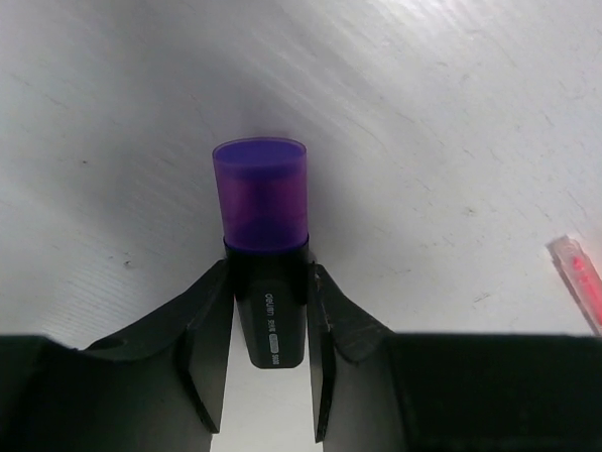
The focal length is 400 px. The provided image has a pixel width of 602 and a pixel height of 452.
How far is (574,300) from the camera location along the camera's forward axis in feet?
0.578

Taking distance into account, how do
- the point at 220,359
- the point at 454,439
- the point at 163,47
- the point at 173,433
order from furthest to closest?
the point at 220,359 → the point at 163,47 → the point at 173,433 → the point at 454,439

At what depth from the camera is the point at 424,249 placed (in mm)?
151

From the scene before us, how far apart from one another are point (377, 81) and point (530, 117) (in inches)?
1.96

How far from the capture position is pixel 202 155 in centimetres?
12.0

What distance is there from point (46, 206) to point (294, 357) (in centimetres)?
10.8

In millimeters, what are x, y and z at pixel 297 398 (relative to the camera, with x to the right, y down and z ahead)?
(-2, 92, 210)

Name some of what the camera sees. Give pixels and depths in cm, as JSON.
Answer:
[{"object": "purple marker", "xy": [263, 208], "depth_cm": 11.3}]

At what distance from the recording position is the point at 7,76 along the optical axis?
0.333 feet

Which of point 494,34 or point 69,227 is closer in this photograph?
point 494,34

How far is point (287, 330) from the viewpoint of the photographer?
0.149 m

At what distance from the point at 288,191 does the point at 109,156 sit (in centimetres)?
5.6

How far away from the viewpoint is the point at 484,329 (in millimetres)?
184

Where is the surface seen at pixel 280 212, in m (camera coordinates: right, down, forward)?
(-0.006, -0.004, 0.115)

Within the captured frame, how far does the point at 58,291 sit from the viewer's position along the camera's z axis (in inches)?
5.90

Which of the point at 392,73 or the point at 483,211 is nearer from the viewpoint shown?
the point at 392,73

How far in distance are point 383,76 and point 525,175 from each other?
0.062 metres

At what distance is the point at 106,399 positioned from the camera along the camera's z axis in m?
0.051
